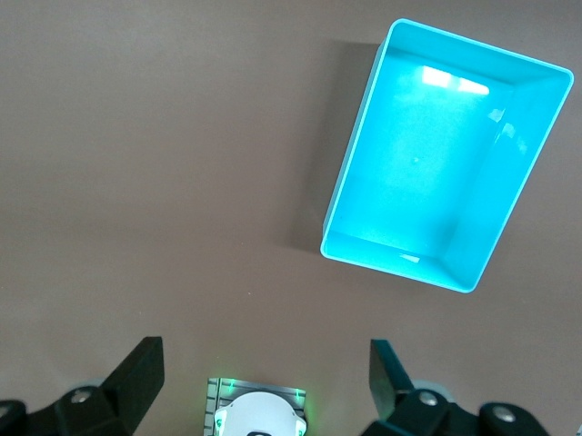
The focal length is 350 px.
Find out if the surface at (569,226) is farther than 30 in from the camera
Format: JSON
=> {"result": false}
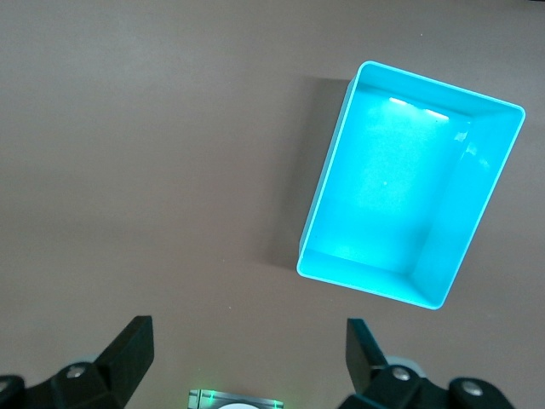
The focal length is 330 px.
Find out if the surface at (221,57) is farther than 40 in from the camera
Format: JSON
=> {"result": false}
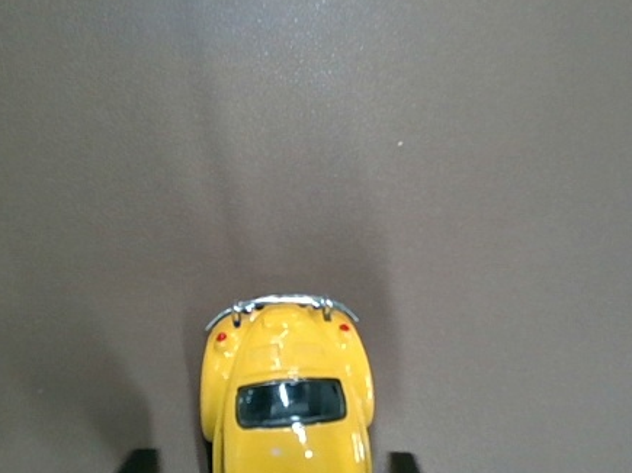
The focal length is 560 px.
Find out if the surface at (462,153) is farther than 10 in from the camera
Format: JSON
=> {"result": false}
